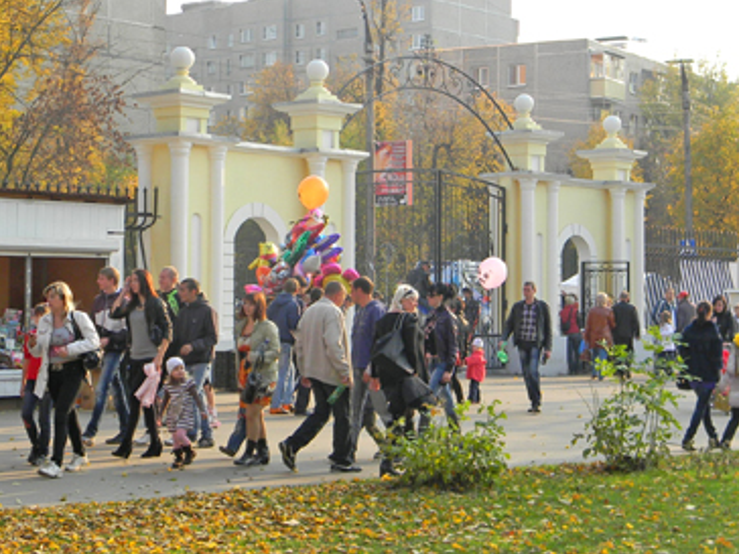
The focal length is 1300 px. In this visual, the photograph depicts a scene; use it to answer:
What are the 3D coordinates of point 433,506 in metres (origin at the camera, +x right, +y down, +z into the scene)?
(0.48, 1.72, 9.78)

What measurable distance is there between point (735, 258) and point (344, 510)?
74.3 ft

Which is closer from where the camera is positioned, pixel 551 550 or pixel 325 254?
pixel 551 550

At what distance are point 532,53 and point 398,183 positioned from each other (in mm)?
55148

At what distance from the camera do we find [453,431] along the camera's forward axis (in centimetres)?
1044

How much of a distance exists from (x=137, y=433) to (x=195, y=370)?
2.56 meters

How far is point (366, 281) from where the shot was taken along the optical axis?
38.3 feet

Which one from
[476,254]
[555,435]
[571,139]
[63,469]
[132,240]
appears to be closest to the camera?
[63,469]

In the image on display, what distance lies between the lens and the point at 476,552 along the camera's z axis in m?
8.06

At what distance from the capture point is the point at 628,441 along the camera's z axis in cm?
1164

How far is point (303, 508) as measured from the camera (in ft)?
32.2

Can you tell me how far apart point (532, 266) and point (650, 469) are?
1299cm

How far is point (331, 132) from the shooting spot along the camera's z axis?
21116 millimetres

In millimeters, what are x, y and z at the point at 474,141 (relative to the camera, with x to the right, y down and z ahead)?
(4066, -5290, 50347)

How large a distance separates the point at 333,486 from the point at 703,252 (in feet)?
61.8

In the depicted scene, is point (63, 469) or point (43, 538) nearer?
point (43, 538)

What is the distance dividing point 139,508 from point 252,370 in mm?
2441

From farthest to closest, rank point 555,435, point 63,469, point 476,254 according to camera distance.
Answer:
point 476,254
point 555,435
point 63,469

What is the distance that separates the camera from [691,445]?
1338 cm

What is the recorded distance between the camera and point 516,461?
12658 millimetres

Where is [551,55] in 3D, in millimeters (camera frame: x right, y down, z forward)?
(10661, -12989, 75683)

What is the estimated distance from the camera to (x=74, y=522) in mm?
9205
